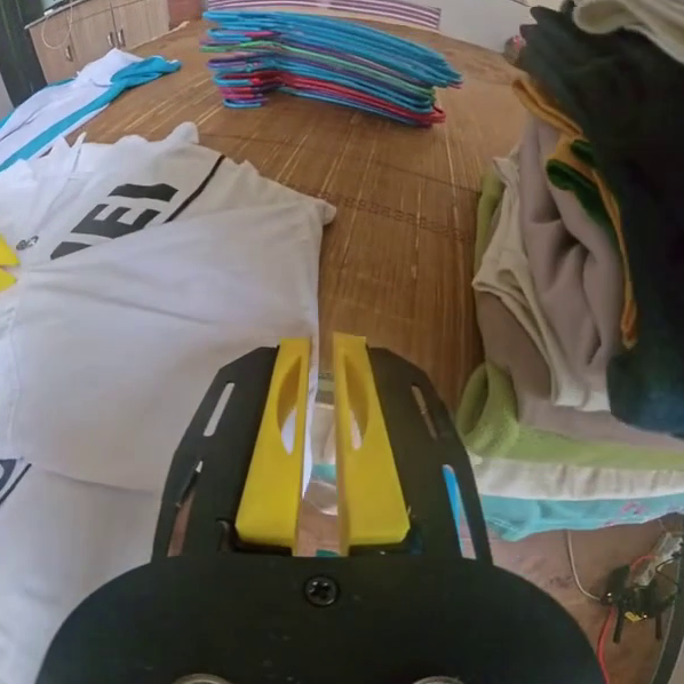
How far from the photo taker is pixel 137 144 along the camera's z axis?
291 millimetres

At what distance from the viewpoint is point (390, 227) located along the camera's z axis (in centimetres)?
28.5

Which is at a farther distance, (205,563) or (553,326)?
(553,326)

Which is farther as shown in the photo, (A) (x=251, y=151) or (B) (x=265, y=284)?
(A) (x=251, y=151)

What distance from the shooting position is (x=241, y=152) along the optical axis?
32.1 centimetres

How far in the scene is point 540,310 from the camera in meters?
0.180

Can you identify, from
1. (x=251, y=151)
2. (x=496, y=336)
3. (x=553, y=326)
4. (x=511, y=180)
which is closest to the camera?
(x=553, y=326)

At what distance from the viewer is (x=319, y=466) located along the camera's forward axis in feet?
0.594

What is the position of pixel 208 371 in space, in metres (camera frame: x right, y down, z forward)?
(-0.081, 0.018, 0.183)

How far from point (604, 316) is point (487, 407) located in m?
0.088

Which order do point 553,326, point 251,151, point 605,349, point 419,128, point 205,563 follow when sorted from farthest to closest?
point 419,128
point 251,151
point 553,326
point 605,349
point 205,563

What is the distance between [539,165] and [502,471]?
0.231 m

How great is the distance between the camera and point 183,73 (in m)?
0.497

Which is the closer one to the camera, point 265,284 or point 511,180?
point 265,284

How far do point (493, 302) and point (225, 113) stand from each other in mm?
442

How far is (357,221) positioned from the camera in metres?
0.281

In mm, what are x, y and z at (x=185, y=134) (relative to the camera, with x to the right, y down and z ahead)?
(-181, -246, 304)

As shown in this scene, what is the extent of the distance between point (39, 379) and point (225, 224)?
0.594 ft

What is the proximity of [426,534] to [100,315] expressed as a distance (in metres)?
0.228

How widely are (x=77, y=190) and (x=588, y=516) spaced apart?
62.5 cm

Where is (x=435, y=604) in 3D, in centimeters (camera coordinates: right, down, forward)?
(1.6, 4.4, 4.2)

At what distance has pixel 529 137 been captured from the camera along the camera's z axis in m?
0.222

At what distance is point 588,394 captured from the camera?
14.4 centimetres
